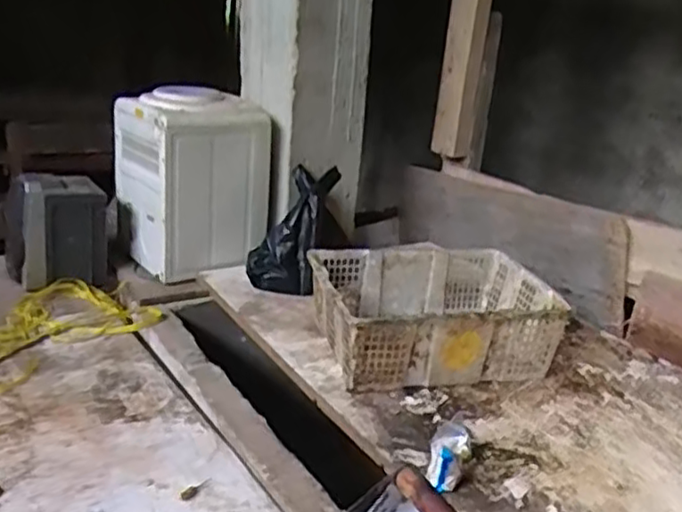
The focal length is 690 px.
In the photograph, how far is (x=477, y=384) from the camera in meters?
1.351

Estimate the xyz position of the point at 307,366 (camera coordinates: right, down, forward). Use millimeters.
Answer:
(-68, 220, 1368)

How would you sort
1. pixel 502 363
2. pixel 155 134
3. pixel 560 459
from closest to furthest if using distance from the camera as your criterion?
pixel 560 459 < pixel 502 363 < pixel 155 134

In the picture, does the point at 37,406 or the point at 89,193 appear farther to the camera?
the point at 89,193

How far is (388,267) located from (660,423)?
2.077 ft

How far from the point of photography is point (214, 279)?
5.588 feet

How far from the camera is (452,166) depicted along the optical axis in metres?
2.086

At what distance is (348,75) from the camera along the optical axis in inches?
72.86

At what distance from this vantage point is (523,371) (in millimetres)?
1387

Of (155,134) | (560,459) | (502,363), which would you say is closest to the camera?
(560,459)

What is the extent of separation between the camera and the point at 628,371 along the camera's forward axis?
1.452 meters

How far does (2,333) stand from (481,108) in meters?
1.411

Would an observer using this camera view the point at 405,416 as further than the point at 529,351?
No

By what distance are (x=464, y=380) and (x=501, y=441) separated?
6.83 inches

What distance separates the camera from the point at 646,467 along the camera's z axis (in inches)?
44.85

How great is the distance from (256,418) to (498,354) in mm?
490

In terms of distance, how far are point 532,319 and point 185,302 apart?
0.817 metres

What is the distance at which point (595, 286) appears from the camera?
1.689 m

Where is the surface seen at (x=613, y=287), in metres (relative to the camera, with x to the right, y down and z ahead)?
(0.654, 0.076, 1.643)

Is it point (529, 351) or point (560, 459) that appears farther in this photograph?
point (529, 351)

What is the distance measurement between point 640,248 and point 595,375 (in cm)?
33.5

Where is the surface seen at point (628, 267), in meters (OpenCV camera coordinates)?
(0.666, 0.026, 1.590)

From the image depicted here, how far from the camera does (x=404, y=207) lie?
219.3 cm
